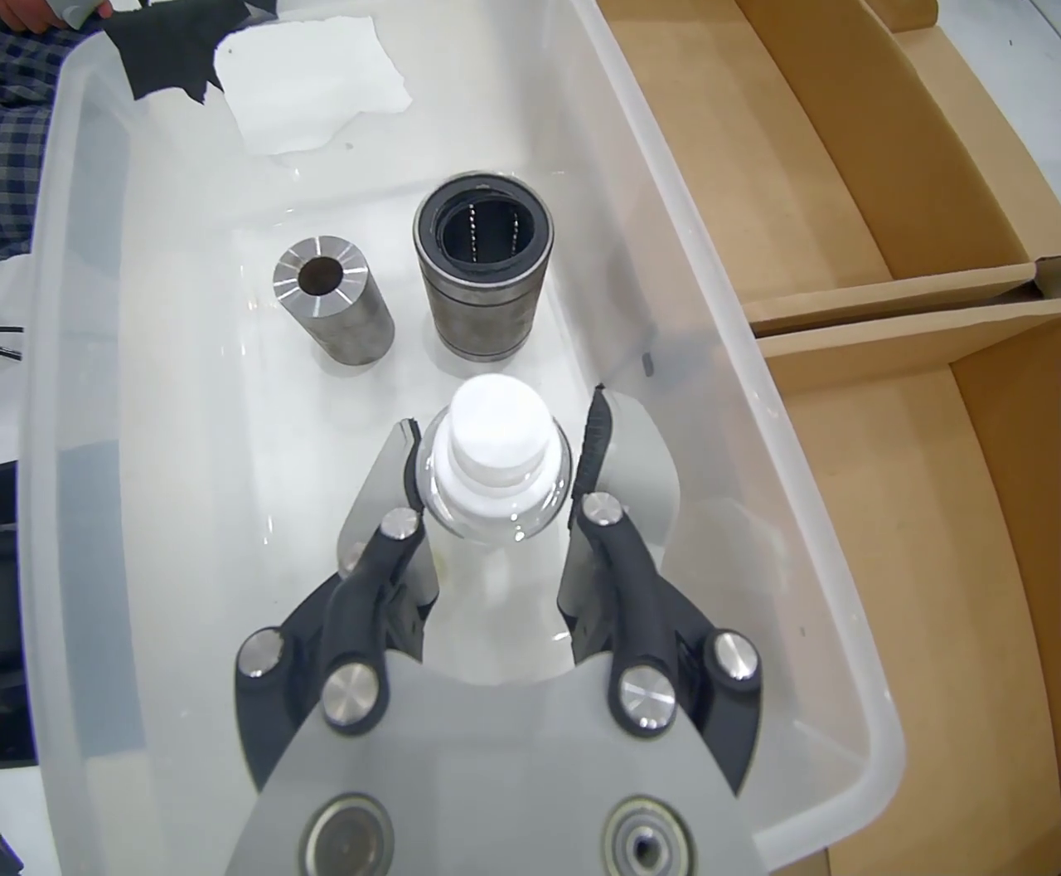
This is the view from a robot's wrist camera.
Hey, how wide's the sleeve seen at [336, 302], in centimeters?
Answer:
Roughly 3.6 cm.
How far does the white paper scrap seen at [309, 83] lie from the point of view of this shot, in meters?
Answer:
About 0.161 m.
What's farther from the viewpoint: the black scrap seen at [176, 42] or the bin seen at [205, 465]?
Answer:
The farther one is the bin.
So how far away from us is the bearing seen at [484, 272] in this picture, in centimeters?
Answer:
Depth: 13.9 cm.
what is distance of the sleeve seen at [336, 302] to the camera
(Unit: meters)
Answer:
Approximately 0.155 m.
